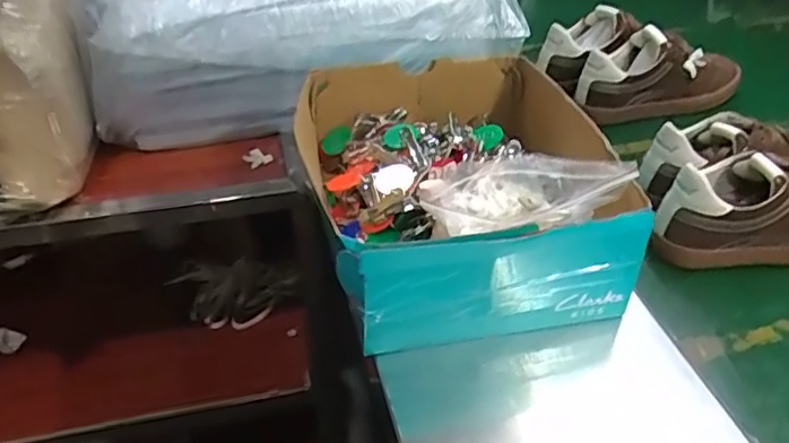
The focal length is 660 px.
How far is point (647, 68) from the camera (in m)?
0.831
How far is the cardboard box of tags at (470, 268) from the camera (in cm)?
60.1
